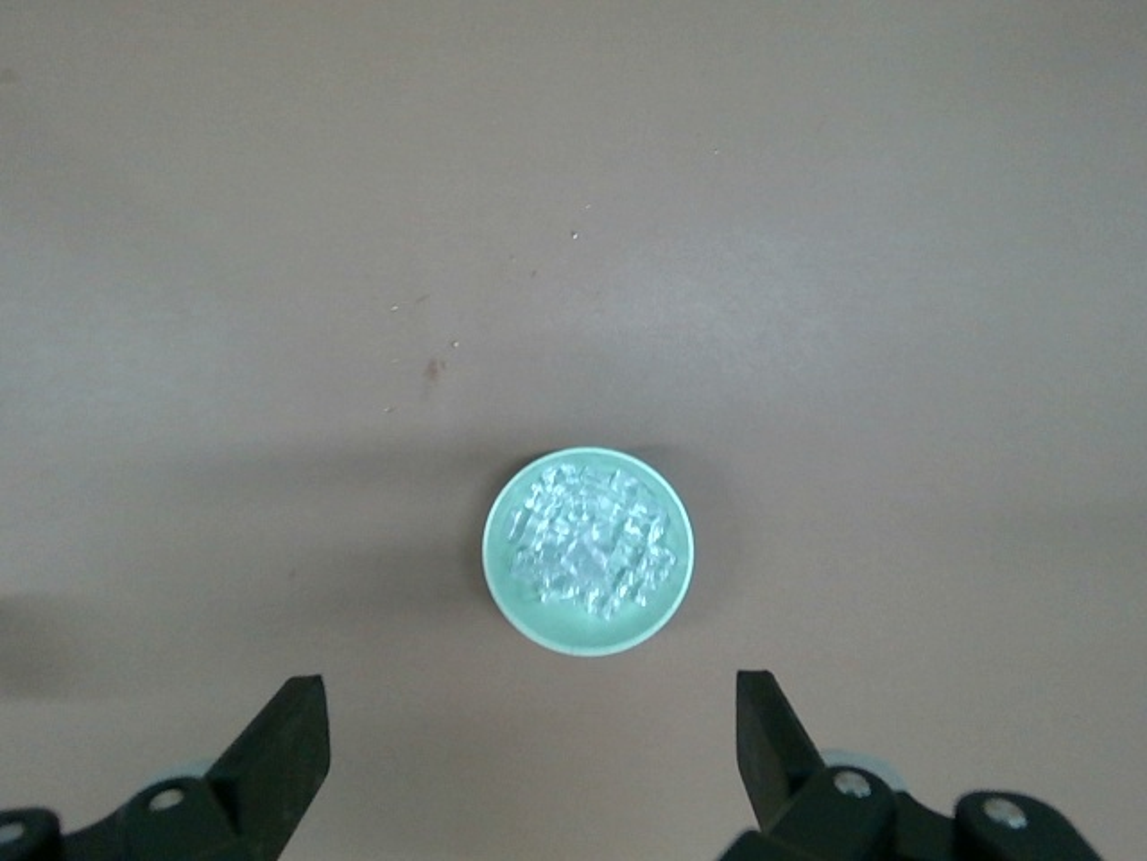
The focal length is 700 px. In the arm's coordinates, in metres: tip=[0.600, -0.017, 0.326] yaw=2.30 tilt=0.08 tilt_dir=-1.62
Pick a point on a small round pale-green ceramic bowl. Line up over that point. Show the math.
Small round pale-green ceramic bowl: pixel (588, 547)
Spot straight below the gripper: (581, 493)
Gap right in the image ~ 0.005 m
Gap up in the image ~ -0.038 m
Image right, in the arm's axes = (cos(yaw), sin(yaw)) = (cos(2.30), sin(2.30)) = (-0.666, 0.746)
Image up, in the arm's axes = (-sin(yaw), cos(yaw)) = (-0.746, -0.666)
Move = gap right * image right + gap up * image up = 0.005 * (-0.666, 0.746) + (-0.038) * (-0.746, -0.666) = (0.025, 0.029) m
Target = tip + move = (0.600, -0.017) + (0.025, 0.029) = (0.625, 0.012) m
Length of the move = sqrt(0.025**2 + 0.029**2) = 0.038 m
Already lined up (within 0.02 m)? 0.038 >= 0.02, so no
